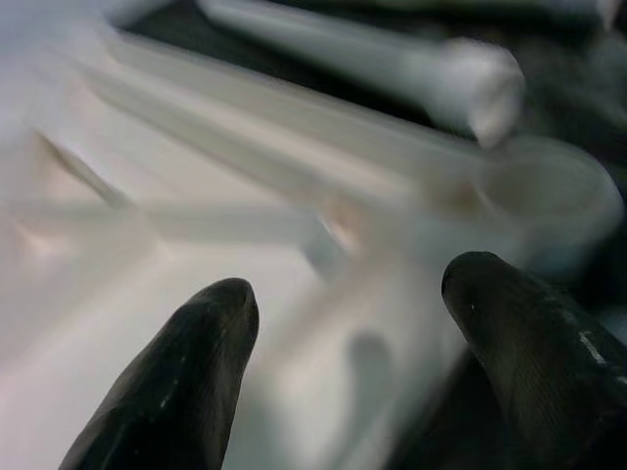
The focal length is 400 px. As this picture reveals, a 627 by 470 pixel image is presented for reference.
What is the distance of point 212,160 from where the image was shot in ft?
0.799

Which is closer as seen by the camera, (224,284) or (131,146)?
(224,284)

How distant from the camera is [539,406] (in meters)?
0.065

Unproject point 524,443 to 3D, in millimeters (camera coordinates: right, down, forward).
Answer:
(36, 37, 69)

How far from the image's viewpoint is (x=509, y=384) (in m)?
0.073

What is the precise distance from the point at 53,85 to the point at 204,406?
0.368 meters

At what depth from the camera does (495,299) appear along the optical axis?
8.2 cm

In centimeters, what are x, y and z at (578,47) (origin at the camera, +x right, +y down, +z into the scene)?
(18.1, -12.9, 27.6)

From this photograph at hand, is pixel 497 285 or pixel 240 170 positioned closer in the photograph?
pixel 497 285

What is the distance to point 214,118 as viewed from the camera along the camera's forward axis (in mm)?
262

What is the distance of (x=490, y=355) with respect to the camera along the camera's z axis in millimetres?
80

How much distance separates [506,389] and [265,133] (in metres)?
0.202

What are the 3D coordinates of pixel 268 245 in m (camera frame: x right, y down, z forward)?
(-0.024, 0.006, 0.196)

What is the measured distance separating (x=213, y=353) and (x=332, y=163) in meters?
0.160

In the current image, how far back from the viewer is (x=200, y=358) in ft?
0.221

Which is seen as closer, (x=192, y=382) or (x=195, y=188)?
(x=192, y=382)

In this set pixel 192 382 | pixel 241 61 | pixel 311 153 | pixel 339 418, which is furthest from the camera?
pixel 241 61

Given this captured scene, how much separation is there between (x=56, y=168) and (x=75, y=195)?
0.039 metres

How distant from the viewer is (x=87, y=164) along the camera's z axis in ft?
0.847

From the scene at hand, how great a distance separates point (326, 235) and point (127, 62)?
0.247 m

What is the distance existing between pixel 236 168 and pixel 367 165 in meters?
0.078

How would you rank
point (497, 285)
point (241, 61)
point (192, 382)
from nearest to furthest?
point (192, 382) → point (497, 285) → point (241, 61)

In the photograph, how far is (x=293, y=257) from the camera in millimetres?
187
